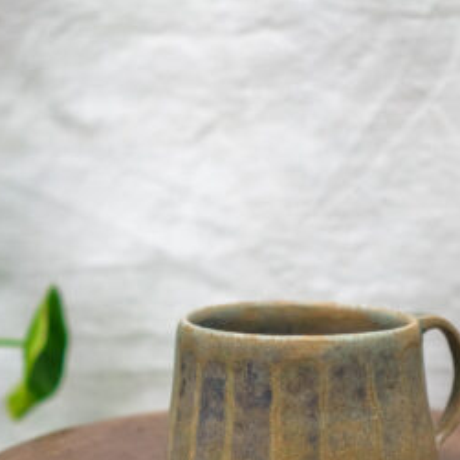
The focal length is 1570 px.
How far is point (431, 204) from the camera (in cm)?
90.1
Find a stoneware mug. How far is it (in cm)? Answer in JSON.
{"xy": [306, 402], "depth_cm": 63.3}
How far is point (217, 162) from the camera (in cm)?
93.9
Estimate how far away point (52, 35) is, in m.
0.95
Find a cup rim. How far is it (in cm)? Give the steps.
Location: (299, 305)
Endpoints: (180, 319), (416, 321)
Apparent span = √((416 - 180)² + (321 - 319)²) = 236 px
True span ≈ 10.5 cm
Distance from the camera = focal length × true span / apparent span = 1570 × 10.5 / 236 = 69.9 cm
